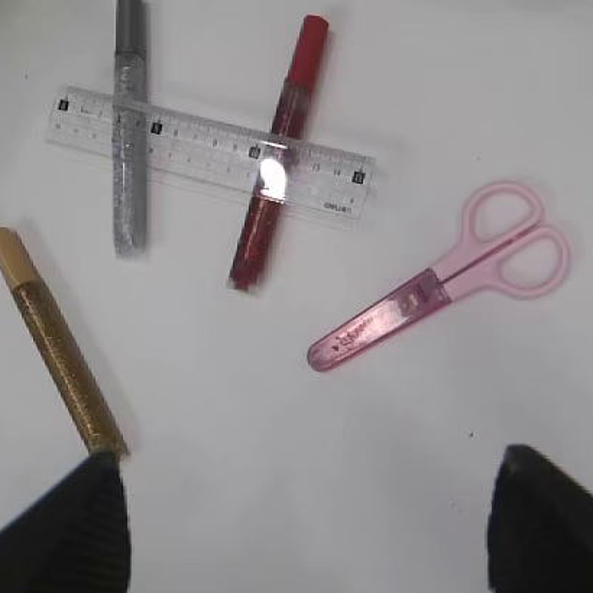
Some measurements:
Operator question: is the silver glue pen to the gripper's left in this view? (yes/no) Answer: Yes.
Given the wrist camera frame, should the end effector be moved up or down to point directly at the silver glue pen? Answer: Up.
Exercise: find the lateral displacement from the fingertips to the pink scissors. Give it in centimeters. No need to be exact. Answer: Right 8 centimeters.
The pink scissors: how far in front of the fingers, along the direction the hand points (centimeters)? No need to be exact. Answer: Roughly 19 centimeters.
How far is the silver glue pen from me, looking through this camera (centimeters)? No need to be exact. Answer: Roughly 34 centimeters.
